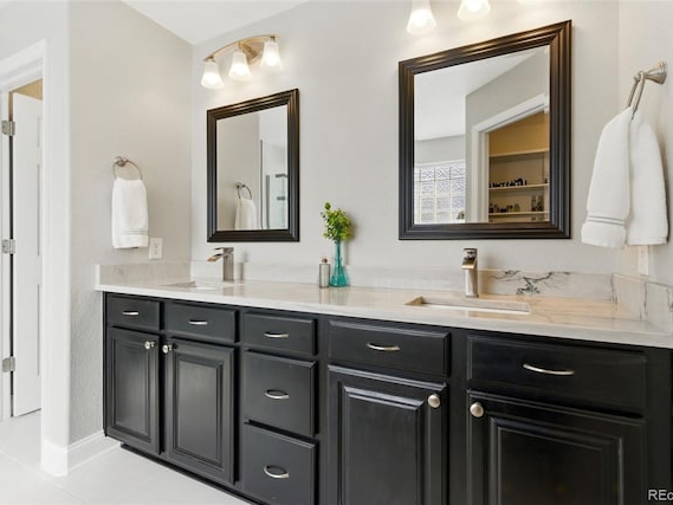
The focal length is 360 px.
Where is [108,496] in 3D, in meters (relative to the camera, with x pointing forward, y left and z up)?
(1.64, 1.01, -1.09)

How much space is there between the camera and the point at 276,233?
214cm

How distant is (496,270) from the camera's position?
1587 millimetres

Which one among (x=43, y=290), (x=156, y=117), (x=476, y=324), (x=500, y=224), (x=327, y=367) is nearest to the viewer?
(x=476, y=324)

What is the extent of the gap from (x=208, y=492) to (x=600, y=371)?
1645mm

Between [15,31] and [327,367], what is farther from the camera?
[15,31]

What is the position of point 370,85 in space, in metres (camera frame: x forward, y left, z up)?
(1.86, -0.18, 0.86)

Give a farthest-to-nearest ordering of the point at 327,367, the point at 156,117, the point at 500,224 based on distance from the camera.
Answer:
the point at 156,117 > the point at 500,224 > the point at 327,367

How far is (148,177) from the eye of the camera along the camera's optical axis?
7.30 feet

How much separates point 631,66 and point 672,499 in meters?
1.34

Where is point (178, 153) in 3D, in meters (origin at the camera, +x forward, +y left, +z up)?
(2.41, 1.04, 0.66)

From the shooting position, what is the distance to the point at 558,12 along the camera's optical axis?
147 cm

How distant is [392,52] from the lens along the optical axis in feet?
5.93

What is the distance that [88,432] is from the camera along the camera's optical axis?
1907 mm

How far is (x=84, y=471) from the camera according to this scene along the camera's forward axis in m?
1.82

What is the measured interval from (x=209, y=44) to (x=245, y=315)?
75.6 inches

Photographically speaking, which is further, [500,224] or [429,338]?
[500,224]

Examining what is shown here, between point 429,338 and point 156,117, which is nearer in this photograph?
point 429,338

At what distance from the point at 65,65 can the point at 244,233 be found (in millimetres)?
1195

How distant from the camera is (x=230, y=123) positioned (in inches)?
92.1

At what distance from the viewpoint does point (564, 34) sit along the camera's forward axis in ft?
4.73

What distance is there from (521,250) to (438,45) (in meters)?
1.03

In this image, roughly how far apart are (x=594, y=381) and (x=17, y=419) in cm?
317
